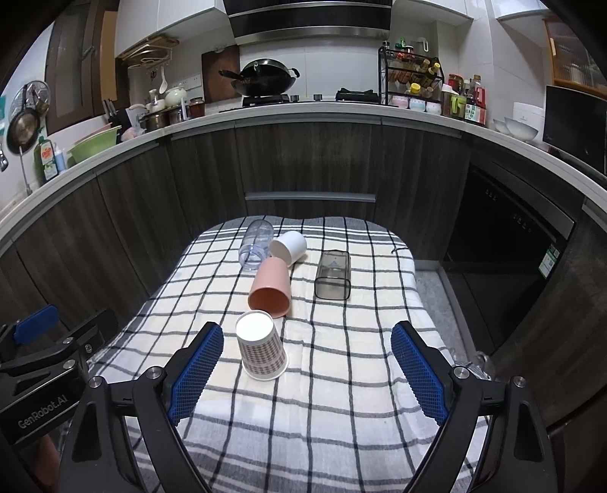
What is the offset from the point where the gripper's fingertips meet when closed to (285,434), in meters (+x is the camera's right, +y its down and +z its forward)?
(-0.029, 0.188, 0.113)

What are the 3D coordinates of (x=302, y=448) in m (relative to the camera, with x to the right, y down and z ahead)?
(-0.006, 0.234, 0.223)

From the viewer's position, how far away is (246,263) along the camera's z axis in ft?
1.68

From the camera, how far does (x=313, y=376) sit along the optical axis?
1.047 ft

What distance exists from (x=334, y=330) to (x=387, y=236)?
1.128ft

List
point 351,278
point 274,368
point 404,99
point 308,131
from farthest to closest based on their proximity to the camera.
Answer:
point 404,99, point 308,131, point 351,278, point 274,368

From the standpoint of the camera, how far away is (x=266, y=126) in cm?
82.4

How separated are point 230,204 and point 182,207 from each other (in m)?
0.30

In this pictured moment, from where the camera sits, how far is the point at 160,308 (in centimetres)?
42.4

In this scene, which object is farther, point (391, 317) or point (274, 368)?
point (391, 317)

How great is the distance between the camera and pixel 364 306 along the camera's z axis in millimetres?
428

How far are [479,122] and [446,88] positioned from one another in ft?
1.06

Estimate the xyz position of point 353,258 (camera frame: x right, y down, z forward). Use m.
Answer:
(0.108, -0.007, 0.547)

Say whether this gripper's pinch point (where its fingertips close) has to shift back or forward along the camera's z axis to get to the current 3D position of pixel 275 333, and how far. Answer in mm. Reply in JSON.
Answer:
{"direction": "forward", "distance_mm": 165}

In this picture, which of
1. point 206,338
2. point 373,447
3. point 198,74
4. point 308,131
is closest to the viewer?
point 206,338

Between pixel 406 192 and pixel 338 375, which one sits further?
pixel 406 192

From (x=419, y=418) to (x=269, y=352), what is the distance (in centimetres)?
22.6

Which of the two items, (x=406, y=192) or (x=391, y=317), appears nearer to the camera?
(x=391, y=317)

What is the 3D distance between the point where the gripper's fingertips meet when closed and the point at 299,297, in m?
0.33

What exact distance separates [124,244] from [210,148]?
21.84 inches

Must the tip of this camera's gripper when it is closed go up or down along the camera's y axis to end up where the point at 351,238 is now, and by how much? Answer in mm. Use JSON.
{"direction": "up", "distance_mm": 96}

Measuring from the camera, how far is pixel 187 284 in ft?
1.59

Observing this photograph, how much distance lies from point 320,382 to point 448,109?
126.2 cm

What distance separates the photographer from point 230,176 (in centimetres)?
97.9

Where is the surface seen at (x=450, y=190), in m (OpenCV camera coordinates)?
(0.647, -0.319, 0.879)

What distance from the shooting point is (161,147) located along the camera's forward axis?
0.85 meters

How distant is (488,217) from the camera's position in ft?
2.17
